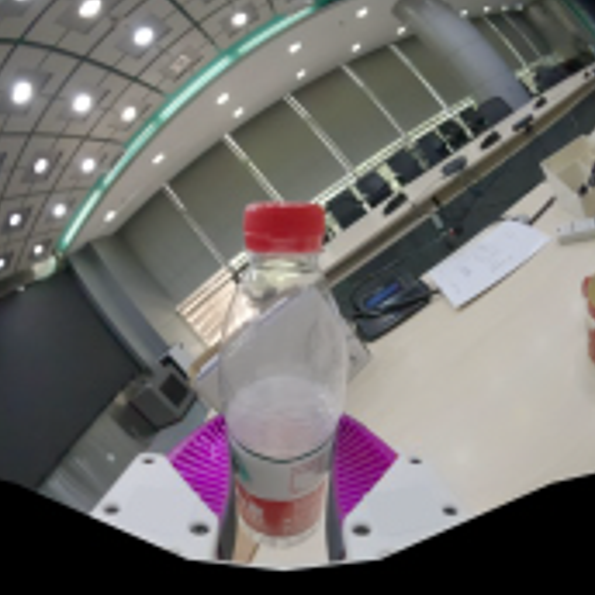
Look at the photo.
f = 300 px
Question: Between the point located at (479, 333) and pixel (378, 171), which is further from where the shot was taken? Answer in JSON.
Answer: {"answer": "pixel (378, 171)"}

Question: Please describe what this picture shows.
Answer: A gripper with purple ribbed fingers holds a clear bottle with a red cap in a conference room furnished with long tables, black chairs and numerous ceiling lights.

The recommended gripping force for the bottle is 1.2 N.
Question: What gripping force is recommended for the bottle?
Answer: 1.2 N

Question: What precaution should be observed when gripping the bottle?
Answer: The bottle should be held with gentle, even pressure, as its thin transparent walls could deform if squeezed.

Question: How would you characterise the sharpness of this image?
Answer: The image is rather soft and low in resolution, with fine details appearing blurred.

